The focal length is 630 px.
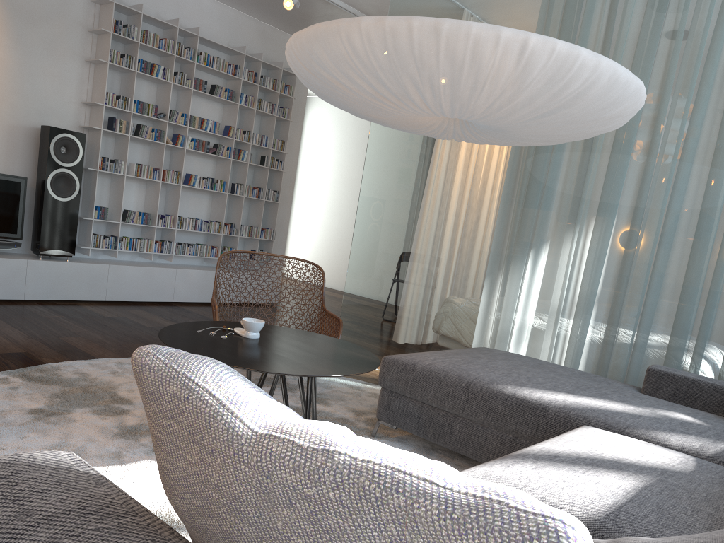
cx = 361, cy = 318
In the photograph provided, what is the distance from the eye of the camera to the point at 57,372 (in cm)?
316

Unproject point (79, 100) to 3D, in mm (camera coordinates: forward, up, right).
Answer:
(5052, 1760, -2282)

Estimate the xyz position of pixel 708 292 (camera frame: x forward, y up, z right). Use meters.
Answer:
(3.07, 0.13, 1.70)

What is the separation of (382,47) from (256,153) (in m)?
4.65

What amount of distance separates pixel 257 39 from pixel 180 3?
0.88 meters

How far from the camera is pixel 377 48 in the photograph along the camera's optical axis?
206 cm

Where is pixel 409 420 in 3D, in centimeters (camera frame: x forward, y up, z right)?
(282, -46, 22)

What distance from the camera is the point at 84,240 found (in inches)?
205

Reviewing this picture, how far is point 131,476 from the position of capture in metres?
2.15

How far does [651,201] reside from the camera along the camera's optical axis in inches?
127

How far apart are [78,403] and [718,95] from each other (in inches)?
131

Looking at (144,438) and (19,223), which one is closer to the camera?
(144,438)

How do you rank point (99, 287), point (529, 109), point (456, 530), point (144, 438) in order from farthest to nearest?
point (99, 287), point (144, 438), point (529, 109), point (456, 530)

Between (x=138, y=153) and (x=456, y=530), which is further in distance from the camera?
(x=138, y=153)

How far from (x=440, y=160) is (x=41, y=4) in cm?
327

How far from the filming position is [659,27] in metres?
3.21

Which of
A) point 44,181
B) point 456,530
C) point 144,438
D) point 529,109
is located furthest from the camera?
point 44,181

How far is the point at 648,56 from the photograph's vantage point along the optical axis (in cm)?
324

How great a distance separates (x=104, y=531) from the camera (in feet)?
1.97

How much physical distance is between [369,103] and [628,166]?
5.31 feet

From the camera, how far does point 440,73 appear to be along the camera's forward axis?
2062mm

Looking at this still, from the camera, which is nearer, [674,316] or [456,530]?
[456,530]

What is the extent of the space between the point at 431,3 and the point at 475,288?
1.91 meters
